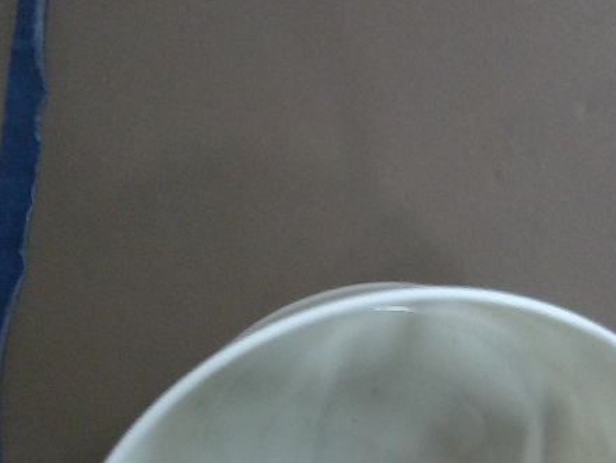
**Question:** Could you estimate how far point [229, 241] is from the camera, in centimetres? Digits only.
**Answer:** 16.7

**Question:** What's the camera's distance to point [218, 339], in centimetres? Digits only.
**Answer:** 16.7

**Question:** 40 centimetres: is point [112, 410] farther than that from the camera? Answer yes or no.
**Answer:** No

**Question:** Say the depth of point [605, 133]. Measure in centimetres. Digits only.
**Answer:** 16.8

